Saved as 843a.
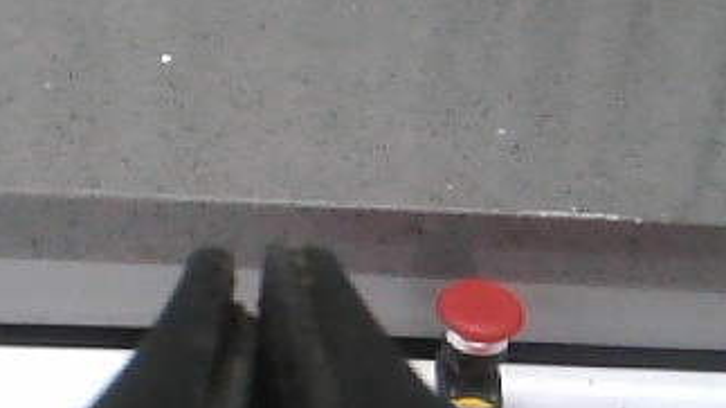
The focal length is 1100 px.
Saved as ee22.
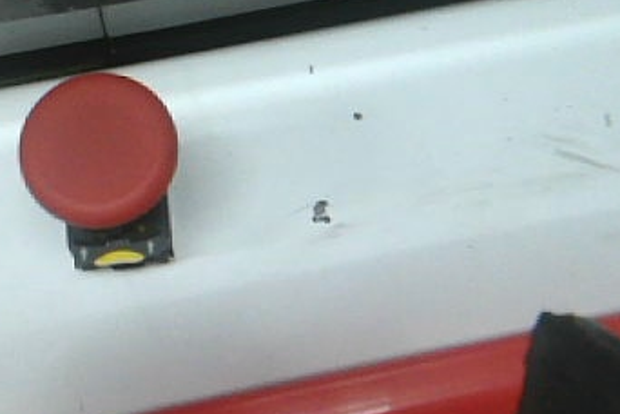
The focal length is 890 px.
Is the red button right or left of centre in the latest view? left
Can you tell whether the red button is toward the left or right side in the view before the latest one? right
